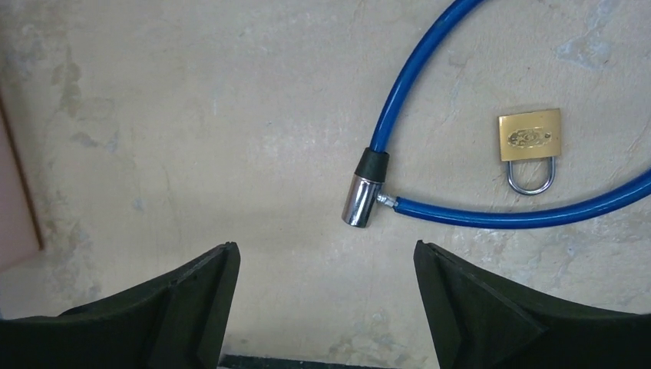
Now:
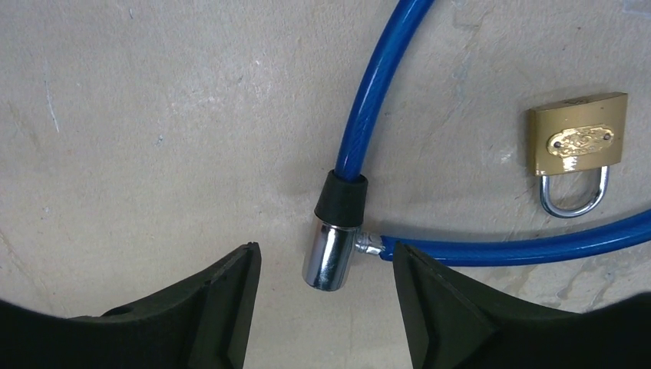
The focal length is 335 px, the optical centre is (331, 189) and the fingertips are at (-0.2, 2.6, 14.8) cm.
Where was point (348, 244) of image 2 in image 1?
[373, 192]
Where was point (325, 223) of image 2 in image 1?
[359, 177]
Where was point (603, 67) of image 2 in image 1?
[547, 92]
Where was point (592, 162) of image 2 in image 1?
[539, 153]
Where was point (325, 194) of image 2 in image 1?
[361, 160]
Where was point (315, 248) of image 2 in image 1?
[352, 196]
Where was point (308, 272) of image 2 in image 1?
[345, 212]
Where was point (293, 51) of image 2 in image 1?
[353, 75]
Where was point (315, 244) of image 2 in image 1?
[352, 193]
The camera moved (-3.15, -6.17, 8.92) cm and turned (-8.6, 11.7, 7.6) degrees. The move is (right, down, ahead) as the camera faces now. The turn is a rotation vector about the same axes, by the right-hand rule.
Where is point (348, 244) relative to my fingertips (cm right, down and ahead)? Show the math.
In image 1: (373, 192)
Lens distortion: small
With the camera's turn undone = (373, 192) rotated by (8.6, -11.7, -7.6) degrees = (301, 140)
Parallax in y = 140 - 244 = -104 px
Pixels from centre = 140 - 189 = -49 px
Depth = (focal length * move down - pixels from centre * move ahead) / parallax = (335 * (-6.17) - (-49) * 8.92) / (-104) = (-2066.95 - (-437.08)) / (-104) = -1629.87 / (-104) = 15.7 cm
Right of the camera = (x - centre x) * depth / focal length = (348 - 331) * 15.7 / 335 = 0.8 cm
Down from the camera = (y - centre y) * depth / focal length = (244 - 189) * 15.7 / 335 = 2.6 cm
From the fingertips = (right, down, depth) - fingertips = (0.8, 2.6, 15.7) - (-0.2, 2.6, 14.8) = (1.0, 0.0, 0.9) cm
Would the fingertips close on that exact spot? maybe
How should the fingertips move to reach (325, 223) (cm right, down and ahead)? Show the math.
In image 1: (359, 177)
Lens distortion: small
With the camera's turn undone = (359, 177) rotated by (8.6, -11.7, -7.6) degrees = (285, 127)
Parallax in y = 127 - 223 = -96 px
Pixels from centre = 127 - 189 = -62 px
Depth = (focal length * move down - pixels from centre * move ahead) / parallax = (335 * (-6.17) - (-62) * 8.92) / (-96) = (-2066.95 - (-553.04)) / (-96) = -1513.91 / (-96) = 15.8 cm
Right of the camera = (x - centre x) * depth / focal length = (325 - 331) * 15.8 / 335 = -0.3 cm
Down from the camera = (y - centre y) * depth / focal length = (223 - 189) * 15.8 / 335 = 1.6 cm
From the fingertips = (right, down, depth) - fingertips = (-0.3, 1.6, 15.8) - (-0.2, 2.6, 14.8) = (-0.1, -1.0, 1.0) cm
Would the fingertips close on that exact spot? maybe
